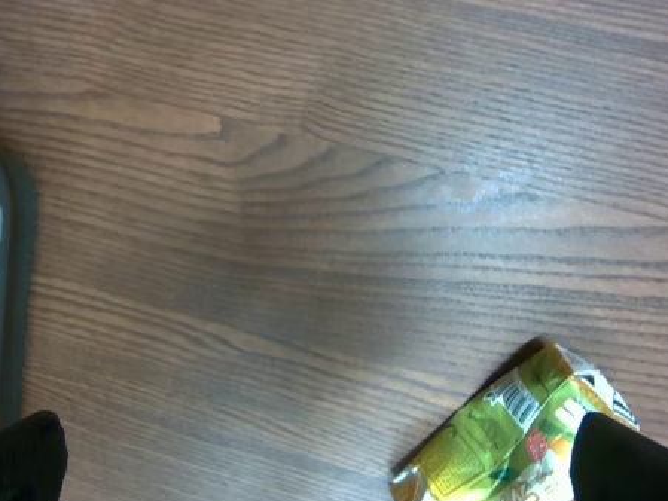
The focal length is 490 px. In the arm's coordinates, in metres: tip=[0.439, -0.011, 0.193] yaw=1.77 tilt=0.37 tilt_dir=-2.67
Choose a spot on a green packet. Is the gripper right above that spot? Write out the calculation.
Green packet: at (481, 485)
Going straight down, the gripper lands at: (341, 290)
Error right in the picture: about 0.078 m
Error up in the picture: about -0.096 m
Picture right, in the arm's axes = (cos(yaw), sin(yaw)) = (cos(1.77), sin(1.77)) = (-0.198, 0.980)
Picture up, in the arm's axes = (-sin(yaw), cos(yaw)) = (-0.980, -0.198)
Move = error right * picture right + error up * picture up = 0.078 * (-0.198, 0.980) + (-0.096) * (-0.980, -0.198) = (0.079, 0.095) m
Goal = tip + move = (0.439, -0.011) + (0.079, 0.095) = (0.518, 0.084) m
Length of the move = sqrt(0.079^2 + 0.095^2) = 0.124 m
Lined up (within 0.02 m)? 0.124 >= 0.02, so no
